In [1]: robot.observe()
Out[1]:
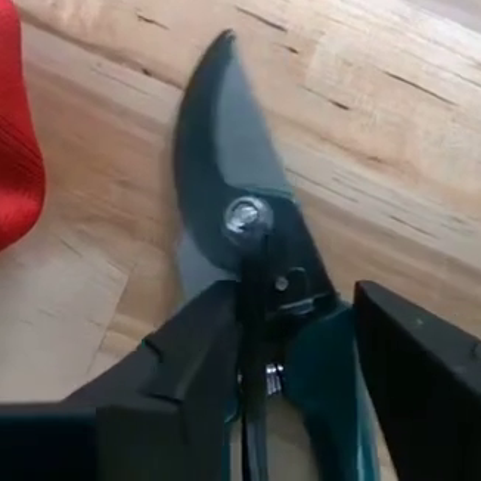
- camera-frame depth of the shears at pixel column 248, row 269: 0.112 metres
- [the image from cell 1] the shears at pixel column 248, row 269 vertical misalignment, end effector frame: 0.005 metres up
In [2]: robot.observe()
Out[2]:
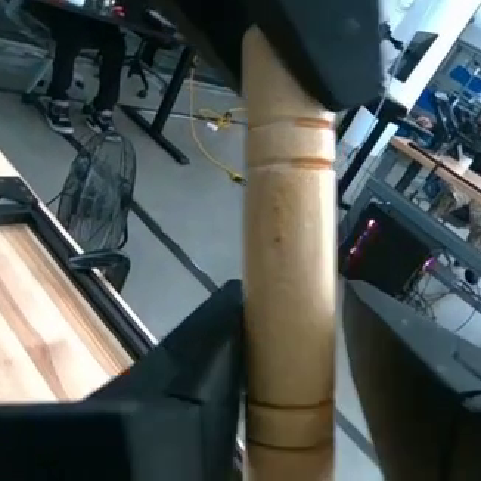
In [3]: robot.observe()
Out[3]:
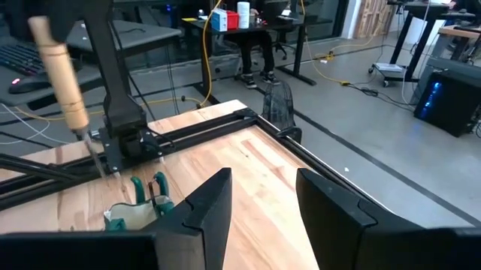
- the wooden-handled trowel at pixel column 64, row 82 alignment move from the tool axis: 0.166 metres left and 0.026 metres up
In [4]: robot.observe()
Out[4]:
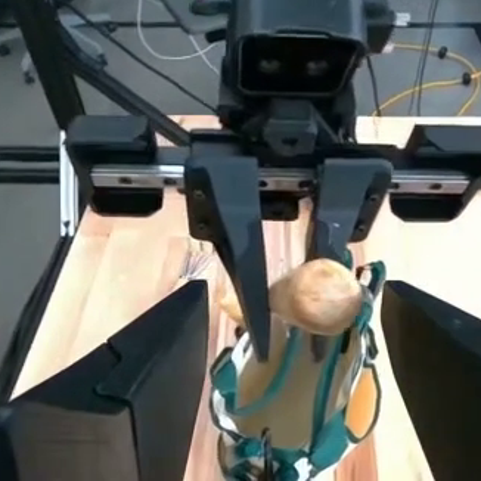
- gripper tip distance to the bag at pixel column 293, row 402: 0.283 metres
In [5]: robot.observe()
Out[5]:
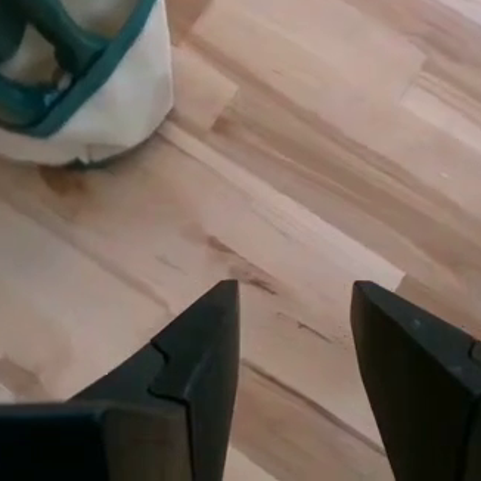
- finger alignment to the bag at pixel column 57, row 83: 0.091 metres left and 0.039 metres up
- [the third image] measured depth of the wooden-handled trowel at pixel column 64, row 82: 0.206 metres
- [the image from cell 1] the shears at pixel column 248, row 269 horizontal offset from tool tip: 0.013 metres left
